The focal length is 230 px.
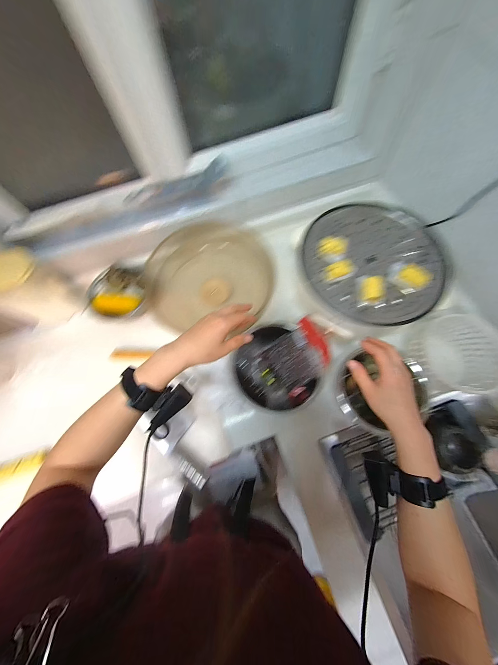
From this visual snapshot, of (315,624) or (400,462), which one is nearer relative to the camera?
(315,624)

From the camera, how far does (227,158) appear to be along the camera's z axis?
63.0 cm

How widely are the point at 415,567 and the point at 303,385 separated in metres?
0.335

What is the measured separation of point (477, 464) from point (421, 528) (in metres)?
0.392

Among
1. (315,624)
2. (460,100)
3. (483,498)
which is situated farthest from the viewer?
(483,498)

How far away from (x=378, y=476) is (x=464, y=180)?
0.666 meters

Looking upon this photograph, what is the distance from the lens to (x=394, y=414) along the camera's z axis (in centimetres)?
33.6

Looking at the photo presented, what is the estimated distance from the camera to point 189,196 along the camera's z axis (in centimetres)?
64.7

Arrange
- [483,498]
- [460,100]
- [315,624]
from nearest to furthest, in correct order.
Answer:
[315,624] < [460,100] < [483,498]

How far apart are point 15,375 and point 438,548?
947 millimetres

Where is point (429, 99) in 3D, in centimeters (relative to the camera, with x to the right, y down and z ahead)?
(43.4, -55.7, 55.3)

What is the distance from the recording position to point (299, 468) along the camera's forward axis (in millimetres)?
566

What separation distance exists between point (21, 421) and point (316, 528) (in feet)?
2.501

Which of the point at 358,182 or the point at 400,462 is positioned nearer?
the point at 400,462

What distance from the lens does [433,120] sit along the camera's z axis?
0.561 m

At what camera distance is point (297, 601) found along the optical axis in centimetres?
25.7

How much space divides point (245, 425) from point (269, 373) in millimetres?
144

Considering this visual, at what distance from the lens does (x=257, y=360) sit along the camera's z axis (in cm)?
59.1

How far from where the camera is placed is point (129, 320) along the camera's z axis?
25.27 inches

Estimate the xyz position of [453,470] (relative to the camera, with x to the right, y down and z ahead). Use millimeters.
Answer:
(460, 310, 518)

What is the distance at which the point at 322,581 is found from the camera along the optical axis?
482mm

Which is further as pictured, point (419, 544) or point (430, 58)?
point (430, 58)

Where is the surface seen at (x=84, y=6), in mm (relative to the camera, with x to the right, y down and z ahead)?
(-262, -519, 366)
